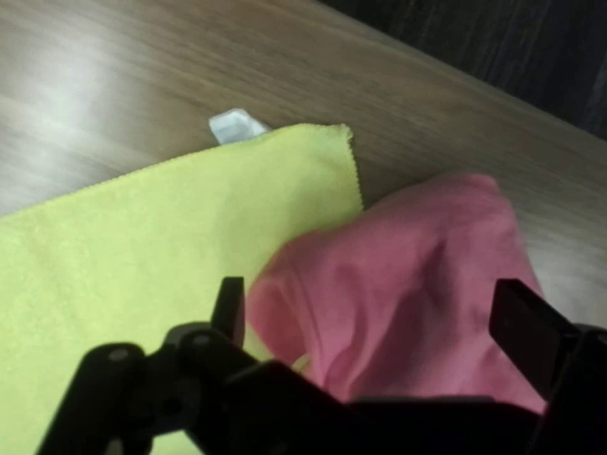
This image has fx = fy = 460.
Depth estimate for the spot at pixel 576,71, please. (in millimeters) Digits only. 1087
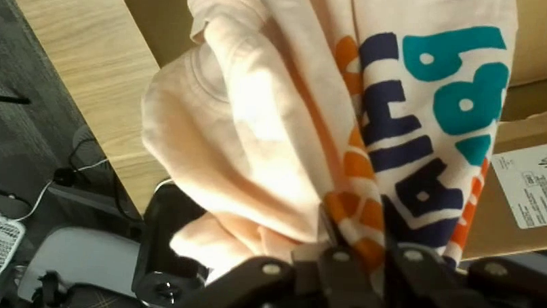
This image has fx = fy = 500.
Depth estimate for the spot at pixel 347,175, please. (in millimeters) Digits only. 155
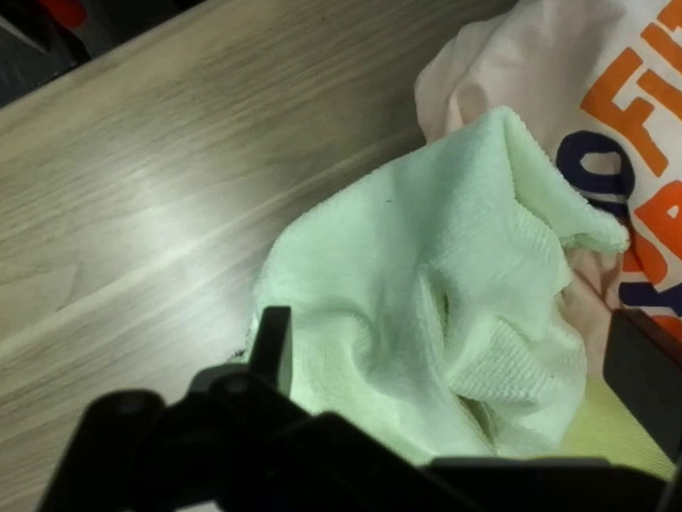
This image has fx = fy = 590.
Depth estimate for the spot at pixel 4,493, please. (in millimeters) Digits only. 309
